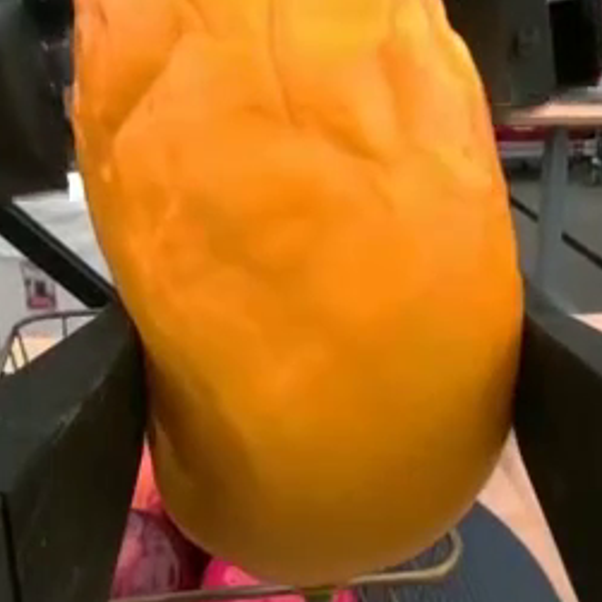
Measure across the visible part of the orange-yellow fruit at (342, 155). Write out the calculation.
Physical size ≈ 5.2 cm
Endpoints: (91, 219), (489, 118)
Size in pixels = √((489 − 91)² + (219 − 118)²) = 411 px
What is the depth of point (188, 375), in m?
0.091
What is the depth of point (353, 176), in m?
0.088
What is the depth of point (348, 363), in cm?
8.8
